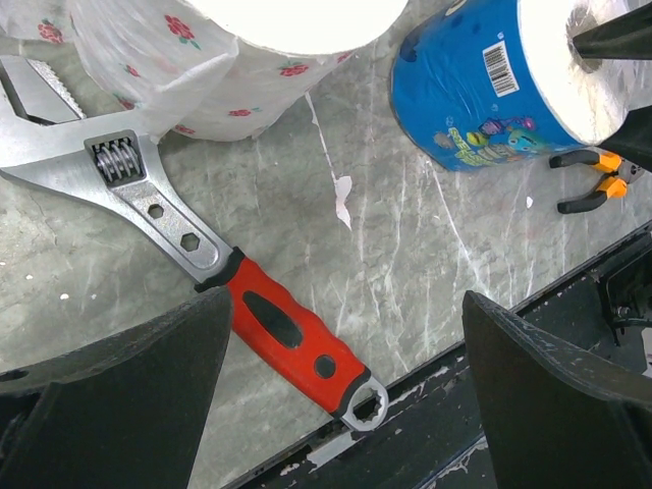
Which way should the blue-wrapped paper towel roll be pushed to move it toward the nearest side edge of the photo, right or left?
right

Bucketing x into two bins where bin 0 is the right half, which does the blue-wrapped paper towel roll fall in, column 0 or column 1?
column 0

